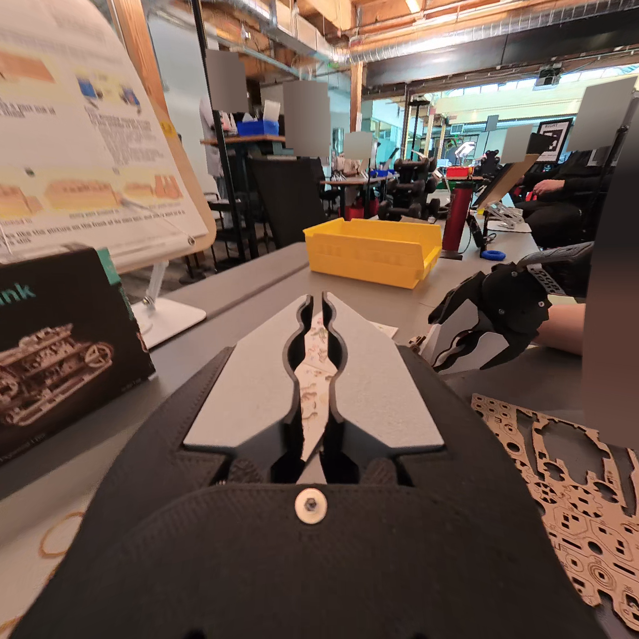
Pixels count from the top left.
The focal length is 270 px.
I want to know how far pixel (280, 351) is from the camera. approximately 3.7 in
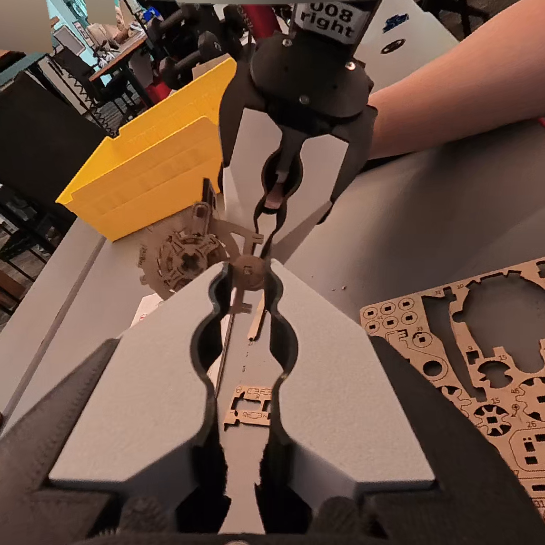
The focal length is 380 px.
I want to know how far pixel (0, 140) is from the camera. approximately 37.9 in
